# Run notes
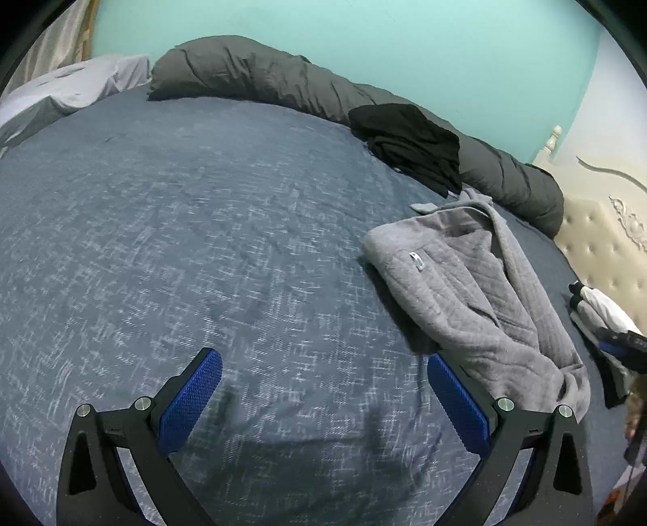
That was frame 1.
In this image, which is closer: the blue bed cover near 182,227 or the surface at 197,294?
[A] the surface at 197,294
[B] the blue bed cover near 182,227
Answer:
[A]
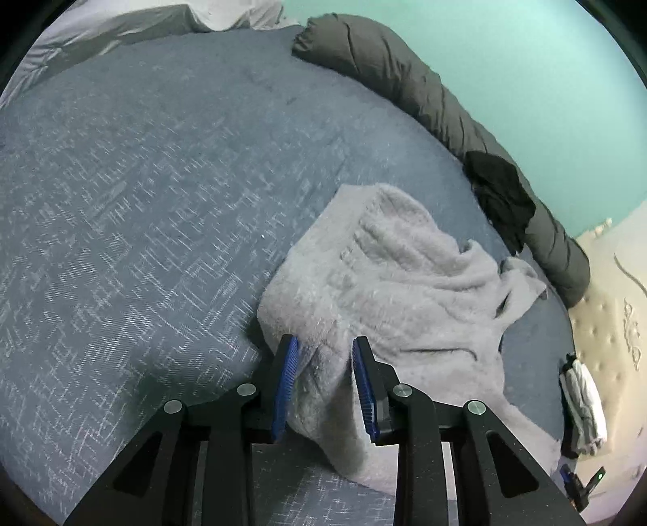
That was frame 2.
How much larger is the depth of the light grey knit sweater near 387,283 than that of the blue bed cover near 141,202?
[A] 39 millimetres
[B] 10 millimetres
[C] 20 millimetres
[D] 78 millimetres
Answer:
[D]
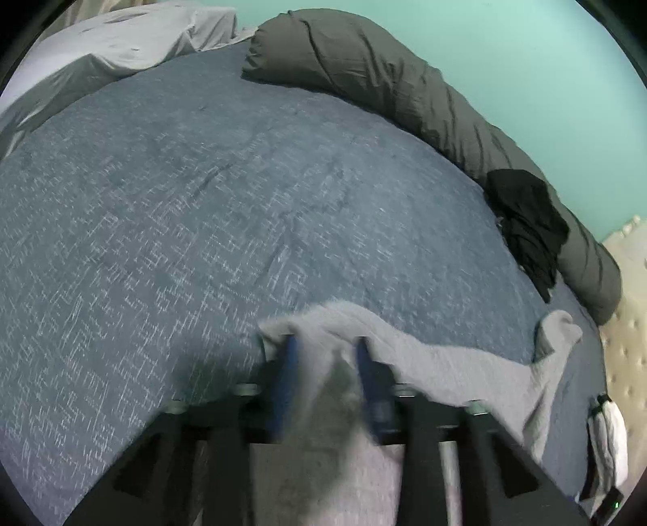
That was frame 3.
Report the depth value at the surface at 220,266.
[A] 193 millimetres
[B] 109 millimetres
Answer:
[A]
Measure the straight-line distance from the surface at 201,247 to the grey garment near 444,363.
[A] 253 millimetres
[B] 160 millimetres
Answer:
[A]
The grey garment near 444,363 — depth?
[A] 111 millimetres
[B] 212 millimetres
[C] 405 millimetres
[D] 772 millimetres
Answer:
[B]
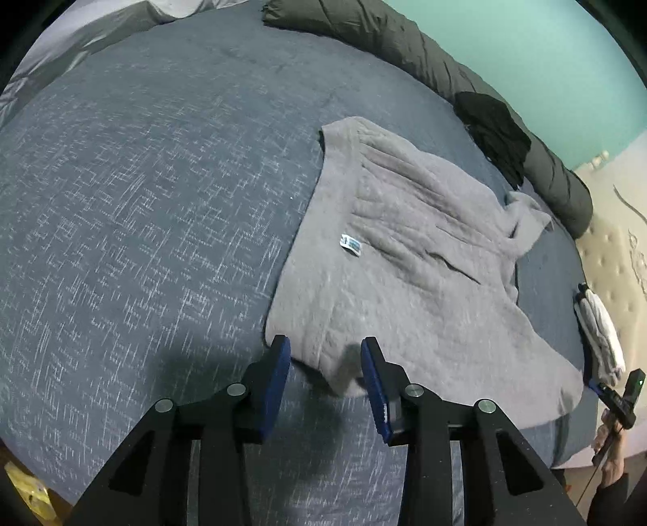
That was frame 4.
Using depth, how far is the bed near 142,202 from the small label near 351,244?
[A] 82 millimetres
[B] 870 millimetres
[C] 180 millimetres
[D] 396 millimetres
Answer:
[C]
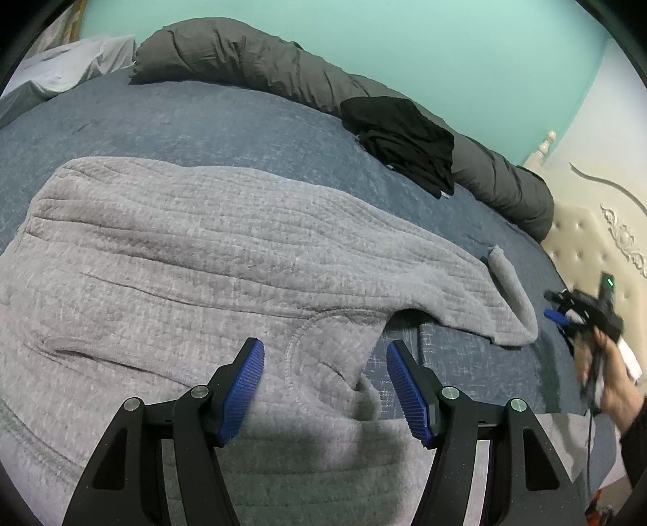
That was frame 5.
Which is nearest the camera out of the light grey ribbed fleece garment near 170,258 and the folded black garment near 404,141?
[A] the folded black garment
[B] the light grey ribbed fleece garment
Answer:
[B]
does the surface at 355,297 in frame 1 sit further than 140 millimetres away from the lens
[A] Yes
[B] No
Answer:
[A]
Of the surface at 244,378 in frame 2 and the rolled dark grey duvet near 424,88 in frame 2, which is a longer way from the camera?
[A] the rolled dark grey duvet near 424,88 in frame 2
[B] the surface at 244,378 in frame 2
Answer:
[A]
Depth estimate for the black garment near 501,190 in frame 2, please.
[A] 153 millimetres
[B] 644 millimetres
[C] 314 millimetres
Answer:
[B]
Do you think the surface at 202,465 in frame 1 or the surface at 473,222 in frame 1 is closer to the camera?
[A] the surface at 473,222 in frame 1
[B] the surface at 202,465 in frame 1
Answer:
[B]
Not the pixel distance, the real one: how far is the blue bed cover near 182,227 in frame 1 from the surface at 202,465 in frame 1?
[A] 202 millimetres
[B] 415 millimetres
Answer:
[A]
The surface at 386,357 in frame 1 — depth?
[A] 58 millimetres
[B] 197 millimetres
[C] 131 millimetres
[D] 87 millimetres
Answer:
[B]
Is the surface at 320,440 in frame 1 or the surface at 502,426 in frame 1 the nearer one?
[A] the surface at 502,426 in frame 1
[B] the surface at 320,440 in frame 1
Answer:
[A]
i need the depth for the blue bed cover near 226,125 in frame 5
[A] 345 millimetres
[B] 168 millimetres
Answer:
[A]
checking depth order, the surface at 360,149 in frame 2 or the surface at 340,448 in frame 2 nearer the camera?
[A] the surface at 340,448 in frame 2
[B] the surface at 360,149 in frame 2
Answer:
[A]
